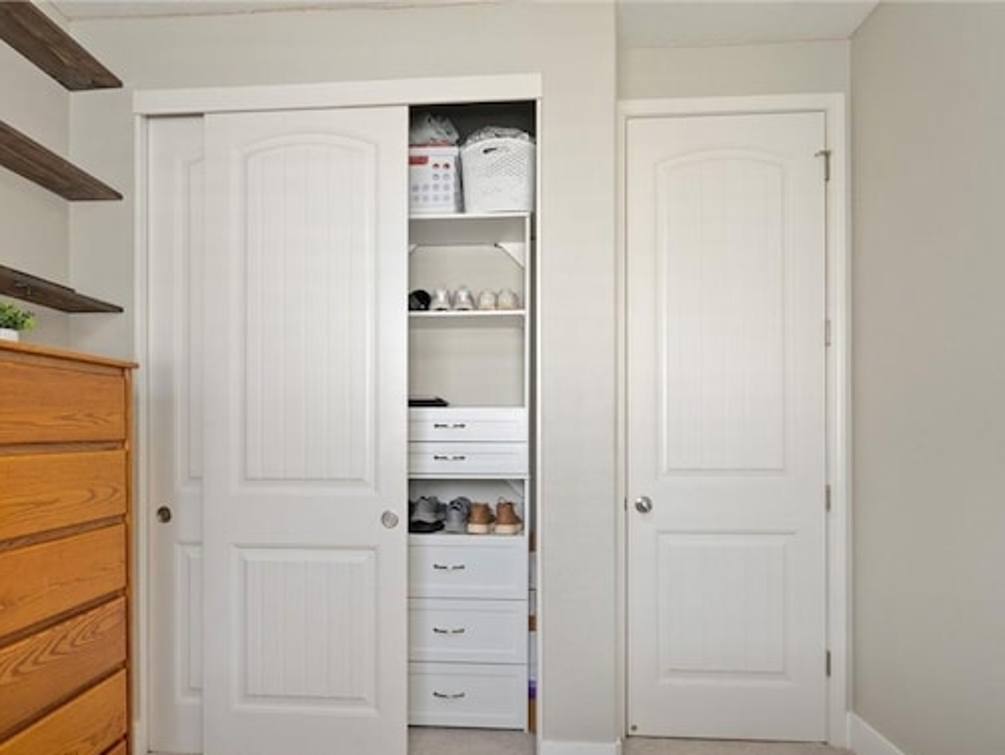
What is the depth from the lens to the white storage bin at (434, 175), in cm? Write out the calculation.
Edges: (434, 145), (434, 213)
True size across the view ≈ 24.8 cm
Apparent size = 213 − 145 = 68 px
Focal length ≈ 620 px
Distance = focal length × true size ÷ apparent size = 620 × 24.8 ÷ 68 = 226.1 cm
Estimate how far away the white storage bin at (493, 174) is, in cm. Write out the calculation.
Edges: (497, 136), (497, 213)
True size across the view ≈ 27.5 cm
Apparent size = 213 − 136 = 77 px
Distance = focal length × true size ÷ apparent size = 620 × 27.5 ÷ 77 = 221.4 cm
